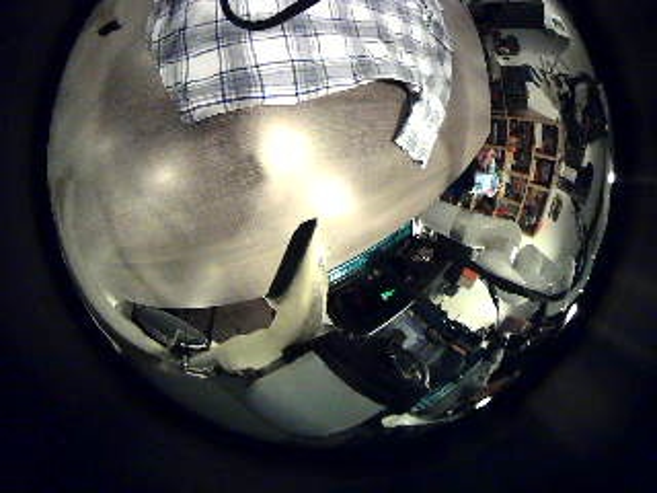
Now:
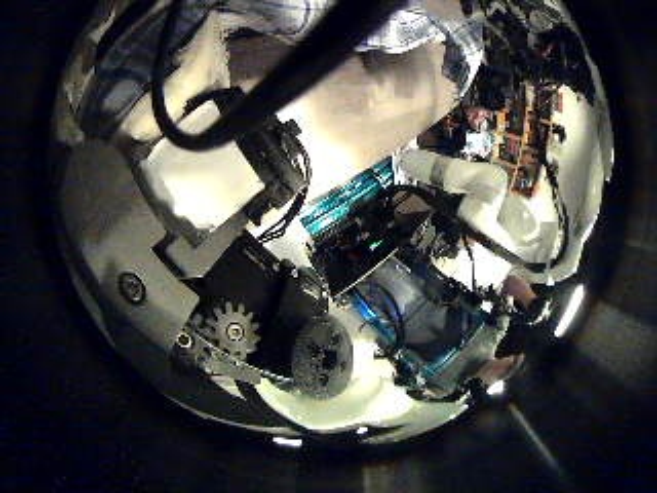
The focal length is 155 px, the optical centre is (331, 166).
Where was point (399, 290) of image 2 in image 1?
[404, 335]
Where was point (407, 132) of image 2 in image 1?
[437, 189]
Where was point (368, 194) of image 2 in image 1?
[386, 244]
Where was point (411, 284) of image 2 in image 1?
[416, 329]
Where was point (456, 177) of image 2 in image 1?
[475, 234]
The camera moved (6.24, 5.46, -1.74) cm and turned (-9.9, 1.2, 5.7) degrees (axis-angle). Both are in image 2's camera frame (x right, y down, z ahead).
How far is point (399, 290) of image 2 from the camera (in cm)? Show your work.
Same point in image 1: (404, 335)
Lens distortion: too large to triangulate
Estimated depth ≈ 52.5 cm
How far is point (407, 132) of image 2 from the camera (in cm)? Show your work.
Same point in image 1: (437, 189)
Lens distortion: too large to triangulate
Estimated depth ≈ 33.8 cm
